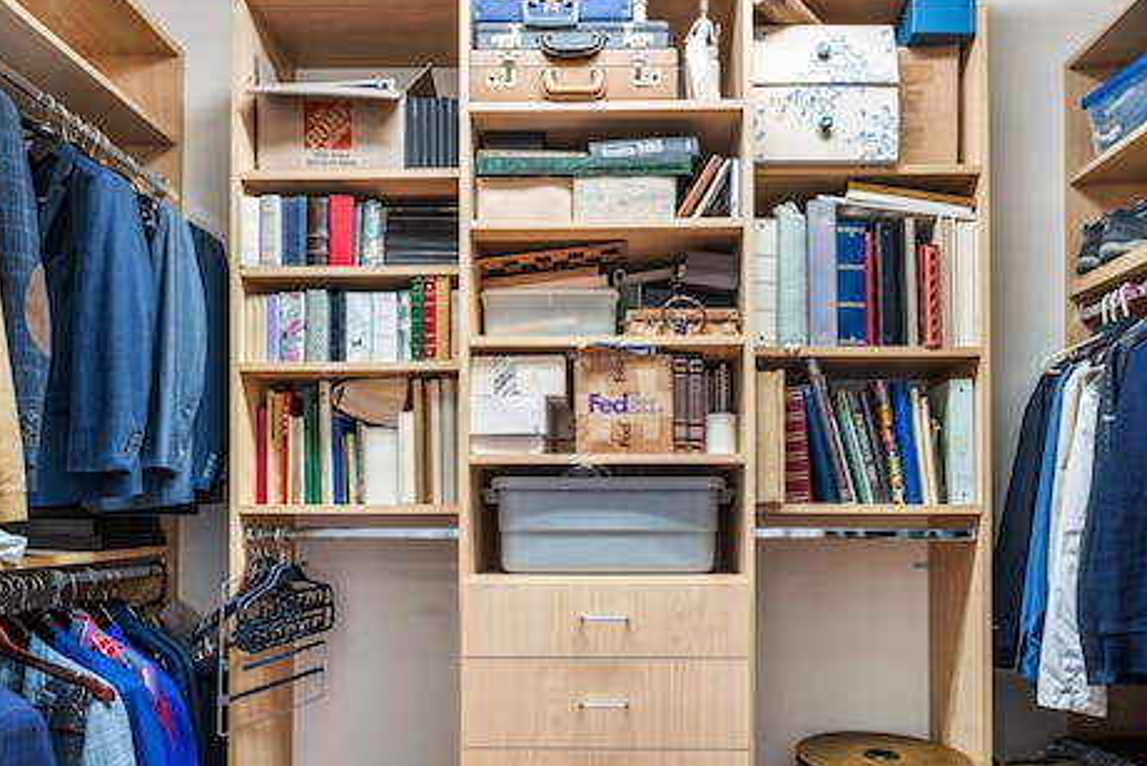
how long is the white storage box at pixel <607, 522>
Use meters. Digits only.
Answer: 0.43
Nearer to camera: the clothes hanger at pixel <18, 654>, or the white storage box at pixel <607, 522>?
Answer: clothes hanger
